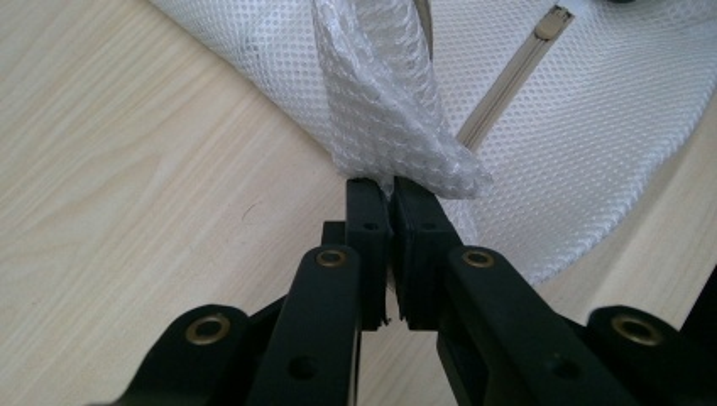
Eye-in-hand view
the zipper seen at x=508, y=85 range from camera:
0.184 m.
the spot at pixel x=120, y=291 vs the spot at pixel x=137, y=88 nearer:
The spot at pixel x=120, y=291.
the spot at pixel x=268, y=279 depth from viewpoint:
0.167 m.
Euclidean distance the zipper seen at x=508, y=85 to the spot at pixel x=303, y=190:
0.115 m.
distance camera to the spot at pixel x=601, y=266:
0.162 m.
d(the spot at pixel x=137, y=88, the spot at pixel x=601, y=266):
0.251 m.
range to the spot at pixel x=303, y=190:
0.179 m.
